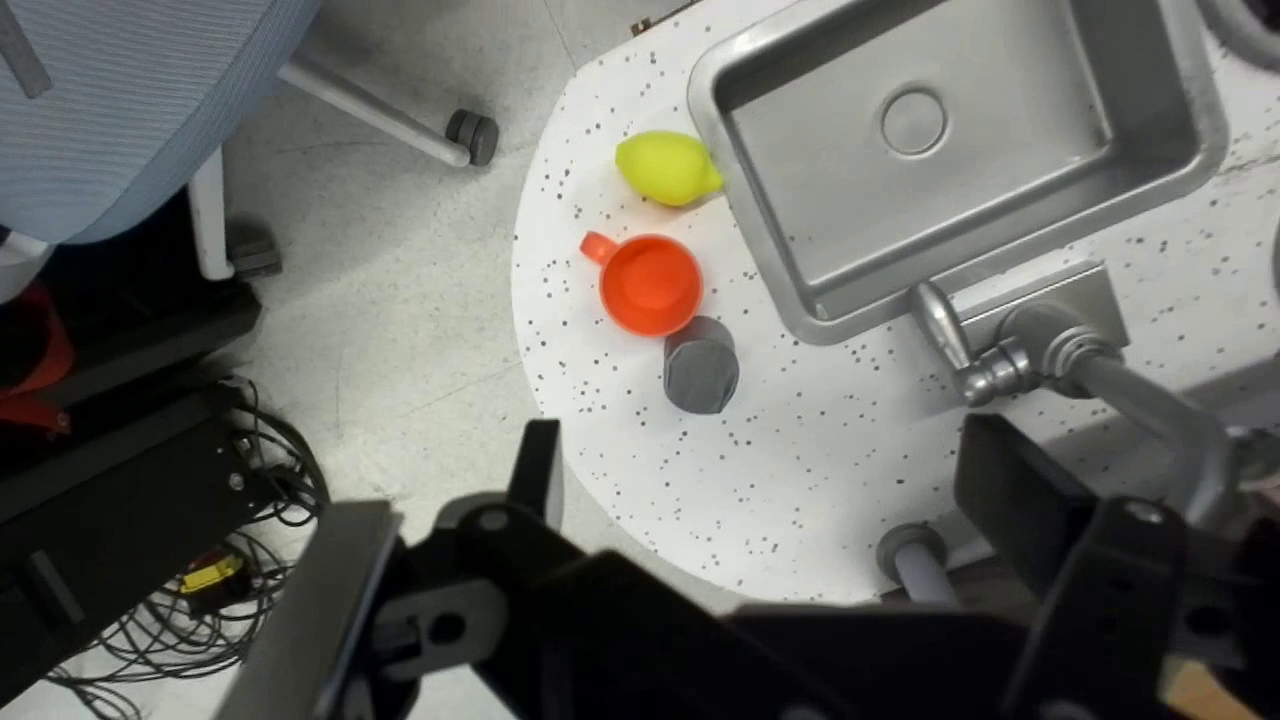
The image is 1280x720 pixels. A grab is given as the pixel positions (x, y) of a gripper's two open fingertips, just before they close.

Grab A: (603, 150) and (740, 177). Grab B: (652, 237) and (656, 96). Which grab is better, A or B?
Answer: A

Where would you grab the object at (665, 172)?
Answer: [[632, 202], [710, 134]]

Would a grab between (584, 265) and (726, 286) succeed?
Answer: Yes

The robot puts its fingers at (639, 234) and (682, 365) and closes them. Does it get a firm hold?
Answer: No

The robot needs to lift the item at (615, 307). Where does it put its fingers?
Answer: [[587, 282], [723, 271]]

